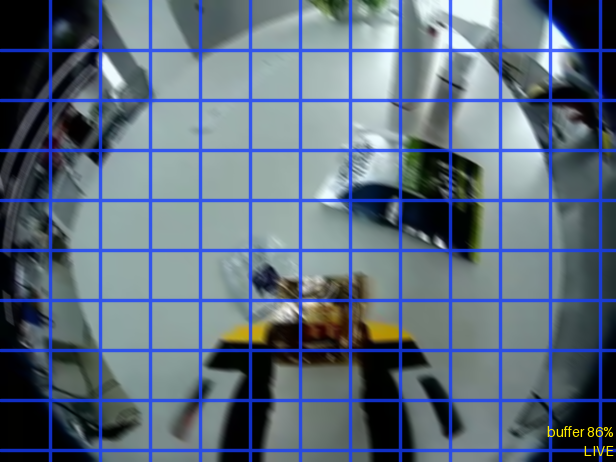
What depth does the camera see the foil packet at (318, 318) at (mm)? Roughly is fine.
Around 113 millimeters.
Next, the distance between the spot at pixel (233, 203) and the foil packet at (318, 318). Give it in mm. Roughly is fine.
Estimated: 143 millimeters.
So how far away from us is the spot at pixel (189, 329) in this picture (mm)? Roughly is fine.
Looks like 156 millimeters.
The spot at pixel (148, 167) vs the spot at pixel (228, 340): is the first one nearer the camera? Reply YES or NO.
NO
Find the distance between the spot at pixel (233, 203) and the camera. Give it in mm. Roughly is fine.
Approximately 196 millimeters.
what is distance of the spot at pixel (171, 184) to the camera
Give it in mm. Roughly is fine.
It's 230 millimeters away.
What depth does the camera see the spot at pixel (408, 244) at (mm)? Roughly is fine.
Depth: 155 millimeters.
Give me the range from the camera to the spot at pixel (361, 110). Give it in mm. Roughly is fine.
Somewhere near 222 millimeters.
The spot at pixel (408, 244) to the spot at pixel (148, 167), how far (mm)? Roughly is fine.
About 409 millimeters, straight-line.
